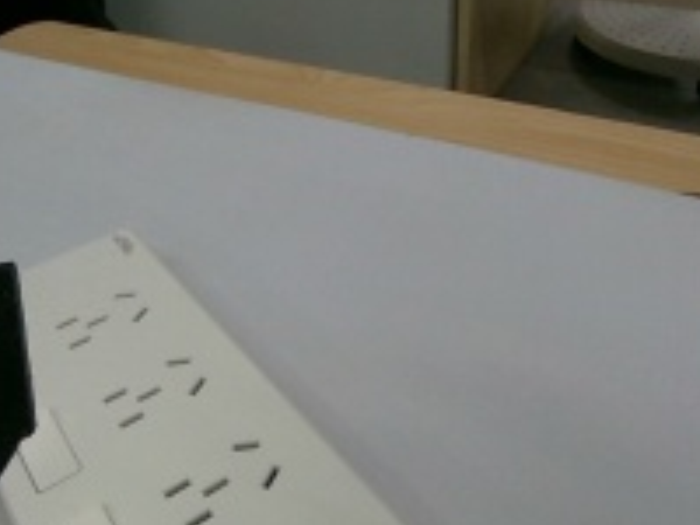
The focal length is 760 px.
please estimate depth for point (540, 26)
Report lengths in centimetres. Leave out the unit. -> 193.3
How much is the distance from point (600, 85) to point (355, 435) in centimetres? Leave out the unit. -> 166.1
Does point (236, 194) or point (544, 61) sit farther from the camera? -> point (544, 61)
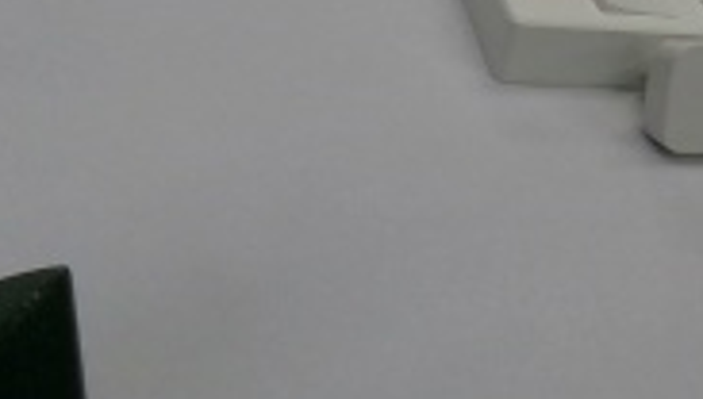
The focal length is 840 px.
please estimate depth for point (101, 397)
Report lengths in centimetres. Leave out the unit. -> 18.4
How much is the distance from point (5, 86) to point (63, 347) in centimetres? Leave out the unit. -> 19.7
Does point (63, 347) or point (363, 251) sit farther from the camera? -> point (363, 251)
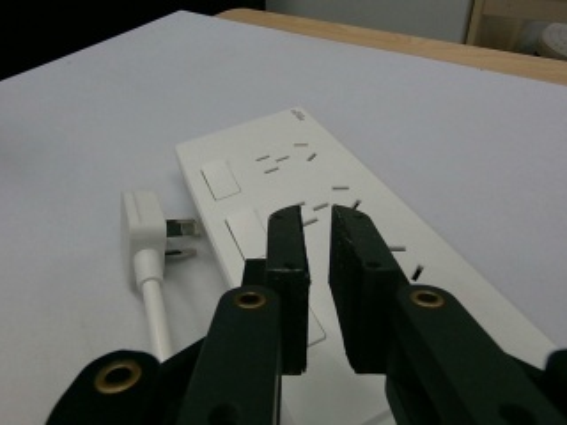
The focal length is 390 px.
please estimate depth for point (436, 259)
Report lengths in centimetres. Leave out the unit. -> 14.8
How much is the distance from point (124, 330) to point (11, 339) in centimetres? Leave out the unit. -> 5.2
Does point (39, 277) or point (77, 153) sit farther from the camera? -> point (77, 153)
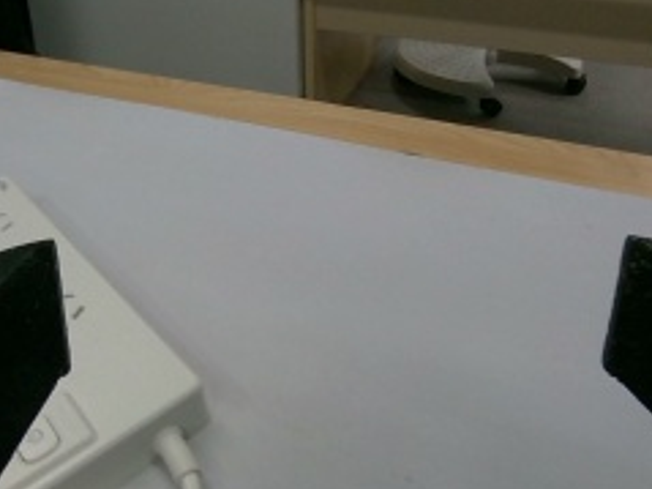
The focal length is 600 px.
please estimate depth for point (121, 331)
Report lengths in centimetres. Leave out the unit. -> 24.9
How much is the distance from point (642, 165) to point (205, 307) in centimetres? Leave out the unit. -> 33.3
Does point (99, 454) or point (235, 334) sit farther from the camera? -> point (235, 334)
